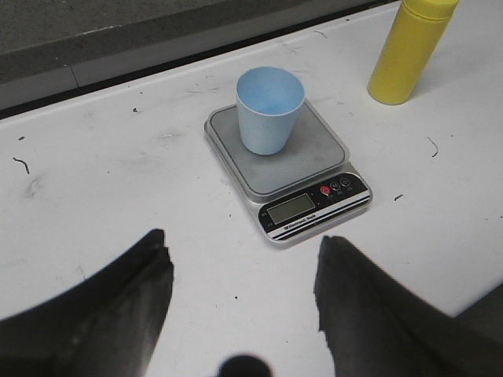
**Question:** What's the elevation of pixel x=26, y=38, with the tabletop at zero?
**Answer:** It's 96 mm up.

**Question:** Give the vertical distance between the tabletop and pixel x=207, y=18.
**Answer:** Its height is 75 mm.

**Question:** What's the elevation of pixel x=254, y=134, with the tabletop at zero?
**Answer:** Its height is 80 mm.

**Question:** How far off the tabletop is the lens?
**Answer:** It's 399 mm up.

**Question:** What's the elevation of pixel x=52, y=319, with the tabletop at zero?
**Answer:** It's 325 mm up.

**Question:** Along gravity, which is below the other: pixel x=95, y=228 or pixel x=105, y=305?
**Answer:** Pixel x=95, y=228 is lower.

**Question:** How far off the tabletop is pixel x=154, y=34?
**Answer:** Its height is 72 mm.

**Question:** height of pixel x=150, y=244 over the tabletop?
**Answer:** Its height is 301 mm.

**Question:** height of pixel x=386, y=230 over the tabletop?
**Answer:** It's 0 mm up.

